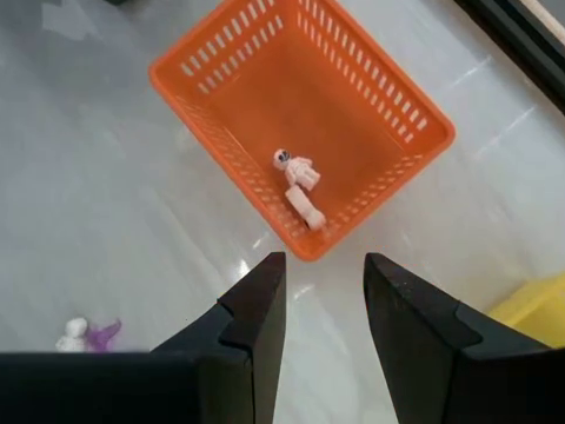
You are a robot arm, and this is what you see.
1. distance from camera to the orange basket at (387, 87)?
Maybe 23.2 cm.
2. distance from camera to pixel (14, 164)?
Maybe 30.6 cm.
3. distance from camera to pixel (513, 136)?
Maybe 25.8 cm.
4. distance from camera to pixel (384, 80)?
Maybe 22.9 cm.
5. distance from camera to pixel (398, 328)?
Maybe 8.1 cm.
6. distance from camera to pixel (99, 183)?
Maybe 29.6 cm.
